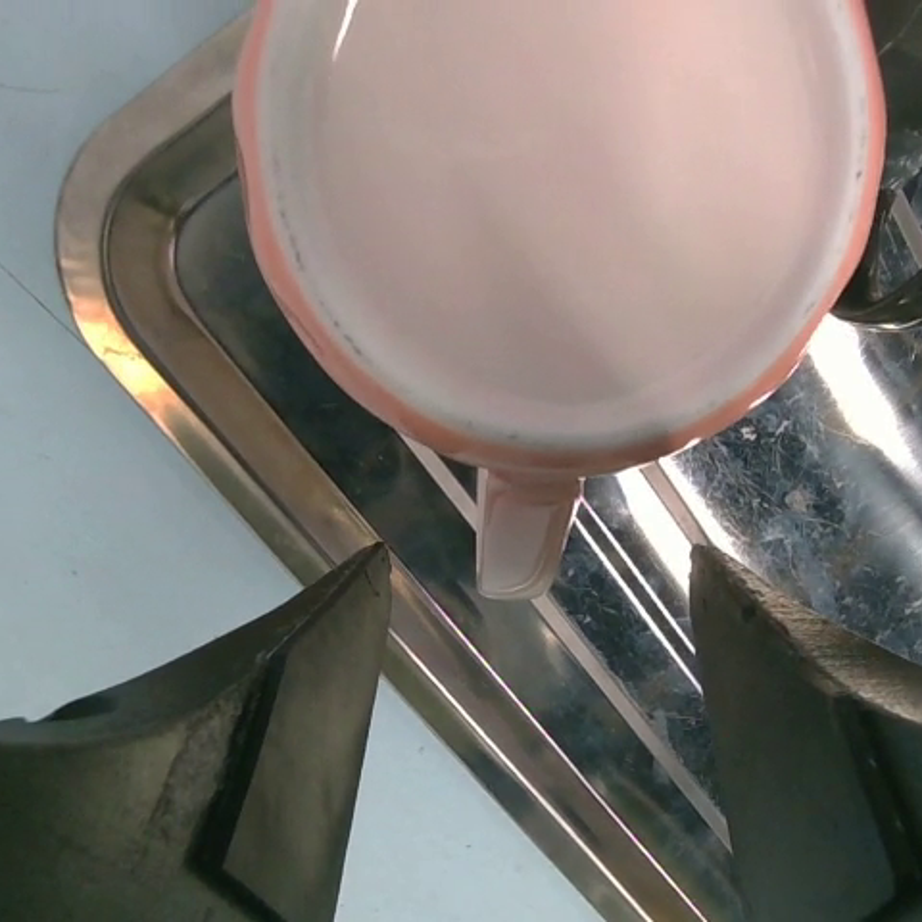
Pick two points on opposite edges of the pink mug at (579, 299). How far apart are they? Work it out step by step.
True size ≈ 7.1 cm
Endpoints: (277, 299), (834, 299)
Apparent size = 834 − 277 = 557 px
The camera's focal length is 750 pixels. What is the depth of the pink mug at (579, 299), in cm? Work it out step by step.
Depth = focal length × true size / apparent size = 750 × 7.1 / 557 = 9.6 cm
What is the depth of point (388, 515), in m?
0.190
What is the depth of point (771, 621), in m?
0.099
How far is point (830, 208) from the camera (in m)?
0.092
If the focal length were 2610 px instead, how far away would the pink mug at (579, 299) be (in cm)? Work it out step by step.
Depth = focal length × true size / apparent size = 2610 × 7.1 / 557 = 33.3 cm
